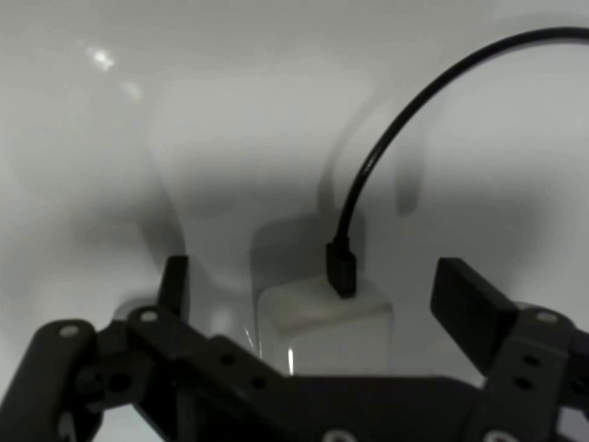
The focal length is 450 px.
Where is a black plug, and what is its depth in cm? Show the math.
Location: (340, 258)
Opposite edges: (341, 238), (341, 297)
Apparent size = 297 - 238 = 59 px
Physical size: about 2.1 cm
Depth = focal length * physical size / apparent size = 450 * 2.1 / 59 = 16.0 cm
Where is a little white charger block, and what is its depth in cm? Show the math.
Location: (324, 332)
Opposite edges: (257, 327), (392, 323)
Apparent size = sqrt((392 - 257)^2 + (327 - 323)^2) = 135 px
Physical size: about 4.8 cm
Depth = focal length * physical size / apparent size = 450 * 4.8 / 135 = 16.0 cm
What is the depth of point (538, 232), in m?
0.196
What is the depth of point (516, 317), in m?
0.118
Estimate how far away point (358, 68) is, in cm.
14.8
